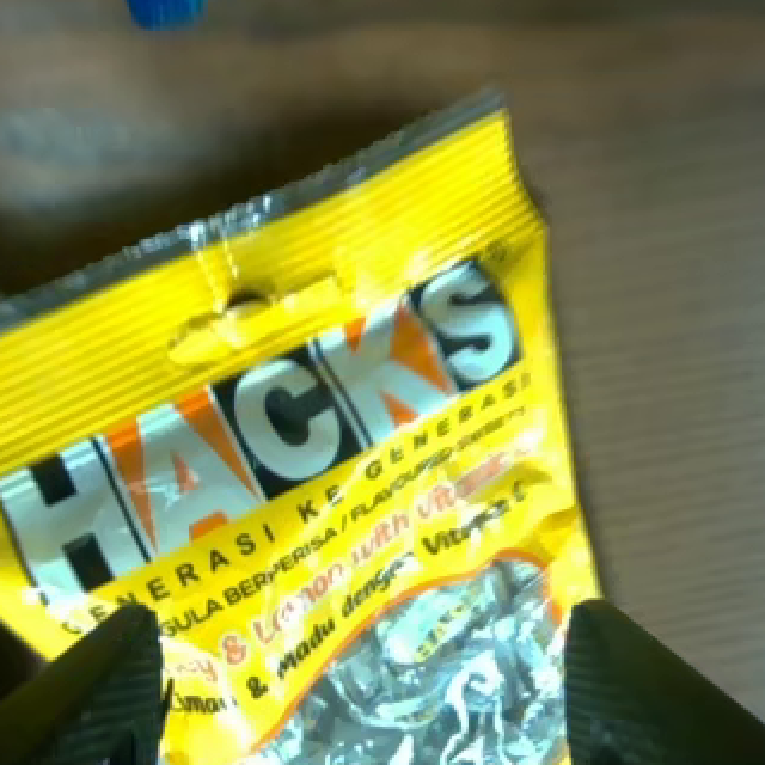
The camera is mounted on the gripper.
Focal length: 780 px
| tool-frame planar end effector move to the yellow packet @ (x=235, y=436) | Left: 19 millimetres, then up: 12 millimetres. |
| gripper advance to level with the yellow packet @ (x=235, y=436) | 36 millimetres. |
